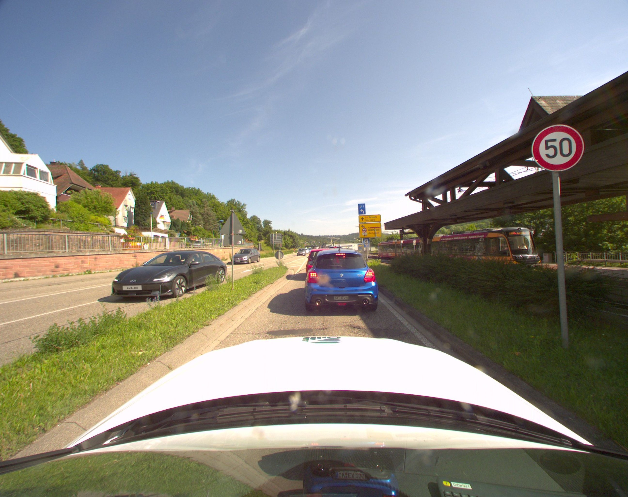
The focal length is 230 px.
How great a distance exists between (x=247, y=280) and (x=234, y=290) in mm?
2380

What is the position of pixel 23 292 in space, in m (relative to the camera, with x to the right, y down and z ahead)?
(-10.96, 1.67, 8.74)

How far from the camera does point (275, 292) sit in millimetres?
8171

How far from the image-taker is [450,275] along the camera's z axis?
7.40 metres

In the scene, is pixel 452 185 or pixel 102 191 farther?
pixel 102 191

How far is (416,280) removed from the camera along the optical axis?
898cm

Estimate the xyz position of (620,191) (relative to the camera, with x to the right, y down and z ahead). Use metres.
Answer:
(7.27, -1.33, 5.66)

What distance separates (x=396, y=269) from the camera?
38.0 ft

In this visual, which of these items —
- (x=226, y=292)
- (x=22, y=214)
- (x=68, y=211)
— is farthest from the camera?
(x=68, y=211)

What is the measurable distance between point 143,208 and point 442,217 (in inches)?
2378

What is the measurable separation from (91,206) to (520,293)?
36.2 meters

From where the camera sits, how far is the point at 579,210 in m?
20.7

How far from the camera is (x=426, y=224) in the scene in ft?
41.4

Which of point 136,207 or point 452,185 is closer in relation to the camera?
point 452,185

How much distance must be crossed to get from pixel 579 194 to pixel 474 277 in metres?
3.38

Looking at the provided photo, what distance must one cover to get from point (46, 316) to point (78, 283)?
23.9 feet

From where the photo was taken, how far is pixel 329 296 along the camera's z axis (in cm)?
508

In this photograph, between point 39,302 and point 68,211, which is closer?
point 39,302

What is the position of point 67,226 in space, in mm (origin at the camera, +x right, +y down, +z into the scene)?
(-21406, -1725, 20089)

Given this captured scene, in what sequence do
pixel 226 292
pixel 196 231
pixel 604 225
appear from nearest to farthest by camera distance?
pixel 226 292 < pixel 604 225 < pixel 196 231

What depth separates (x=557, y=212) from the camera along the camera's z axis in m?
22.6

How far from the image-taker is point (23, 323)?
5.01 metres

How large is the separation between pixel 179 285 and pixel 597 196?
12.4 m
